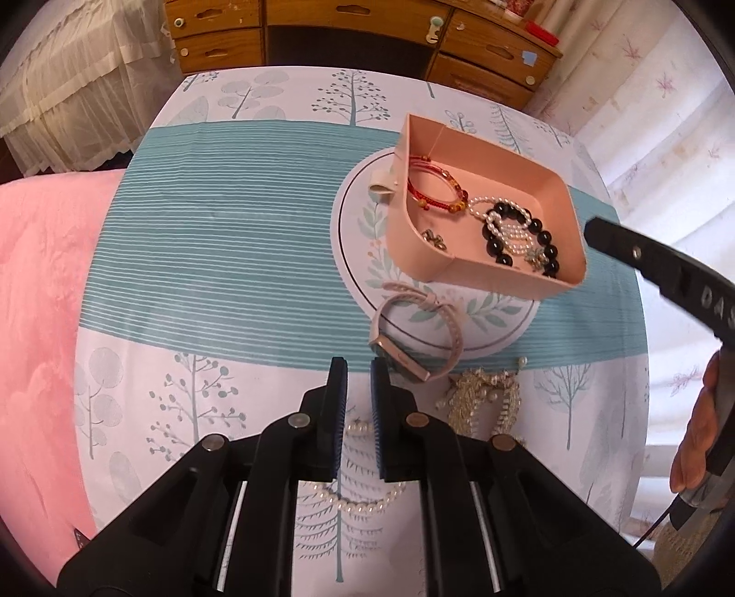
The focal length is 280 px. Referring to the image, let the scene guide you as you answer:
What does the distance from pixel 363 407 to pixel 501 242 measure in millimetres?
190

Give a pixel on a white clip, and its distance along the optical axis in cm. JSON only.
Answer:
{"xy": [383, 182], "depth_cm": 22.0}

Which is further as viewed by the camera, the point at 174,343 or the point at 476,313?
the point at 476,313

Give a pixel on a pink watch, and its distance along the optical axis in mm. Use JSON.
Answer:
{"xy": [413, 340], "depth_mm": 217}

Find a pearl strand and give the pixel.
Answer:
(498, 225)

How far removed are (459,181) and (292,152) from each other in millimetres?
176

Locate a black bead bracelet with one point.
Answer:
(544, 238)

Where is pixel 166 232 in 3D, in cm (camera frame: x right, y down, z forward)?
(-17.9, -5.4, 21.4)

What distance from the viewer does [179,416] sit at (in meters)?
0.17

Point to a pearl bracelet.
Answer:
(359, 495)

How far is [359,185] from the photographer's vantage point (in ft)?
0.83

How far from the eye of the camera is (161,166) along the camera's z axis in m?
0.23

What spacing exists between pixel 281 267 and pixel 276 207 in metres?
0.06

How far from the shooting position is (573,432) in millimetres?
209

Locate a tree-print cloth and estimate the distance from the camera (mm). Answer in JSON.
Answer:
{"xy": [229, 253], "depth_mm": 216}

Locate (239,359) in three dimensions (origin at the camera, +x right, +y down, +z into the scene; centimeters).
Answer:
(-9.0, 5.2, 19.4)

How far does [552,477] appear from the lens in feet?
0.15

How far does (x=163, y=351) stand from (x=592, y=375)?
1.408 ft

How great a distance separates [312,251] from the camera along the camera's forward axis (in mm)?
227

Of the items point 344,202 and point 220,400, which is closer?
point 220,400

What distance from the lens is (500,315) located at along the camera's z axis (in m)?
0.23

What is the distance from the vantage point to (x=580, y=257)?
0.21 metres

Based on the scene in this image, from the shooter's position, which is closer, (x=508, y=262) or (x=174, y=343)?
(x=174, y=343)
